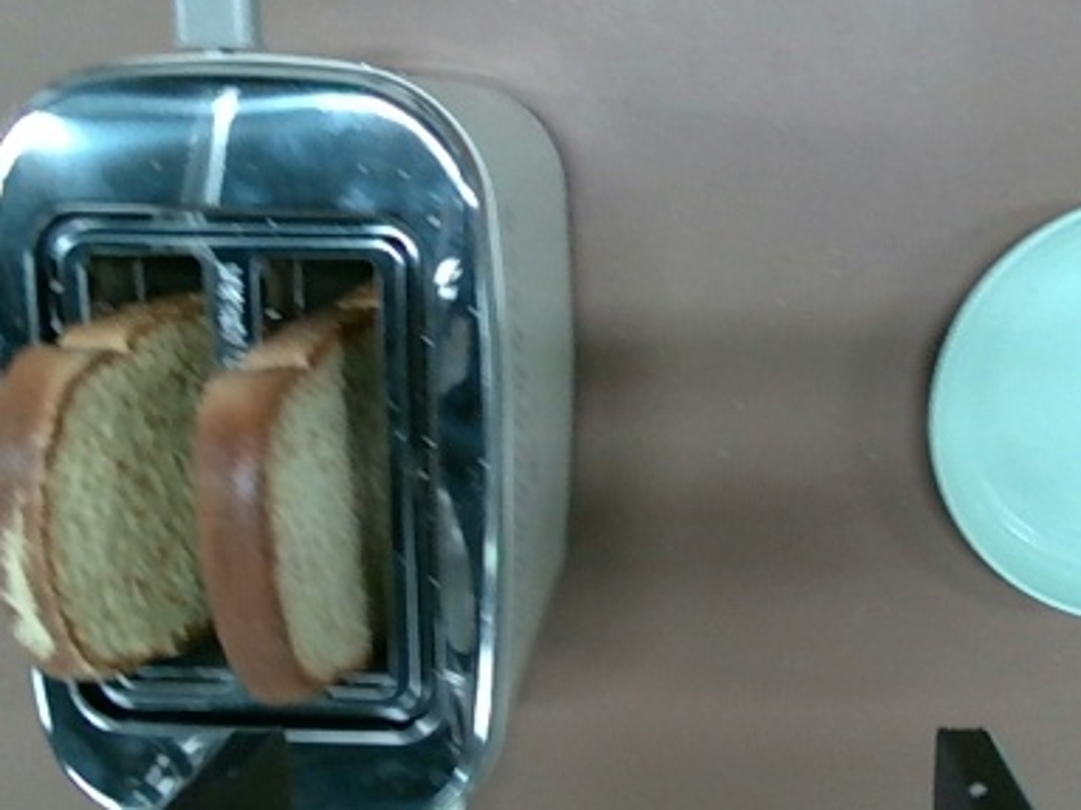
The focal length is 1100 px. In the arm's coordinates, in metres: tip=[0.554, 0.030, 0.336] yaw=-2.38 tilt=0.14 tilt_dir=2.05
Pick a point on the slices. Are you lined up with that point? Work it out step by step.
Slices: pixel (201, 498)
Spot straight below the gripper: (693, 305)
Gap right in the picture ≈ -0.119 m
Gap up in the picture ≈ -0.004 m
Picture right, in the arm's axes = (cos(yaw), sin(yaw)) = (cos(-2.38), sin(-2.38)) = (-0.724, -0.690)
Picture up, in the arm's axes = (-sin(yaw), cos(yaw)) = (0.690, -0.724)
Move = gap right * picture right + gap up * picture up = -0.119 * (-0.724, -0.690) + (-0.004) * (0.690, -0.724) = (0.083, 0.085) m
New position = tip + move = (0.554, 0.030) + (0.083, 0.085) = (0.637, 0.115) m
Distance to move = sqrt(0.083^2 + 0.085^2) = 0.119 m
Lined up (within 0.02 m)? 0.119 >= 0.02, so no
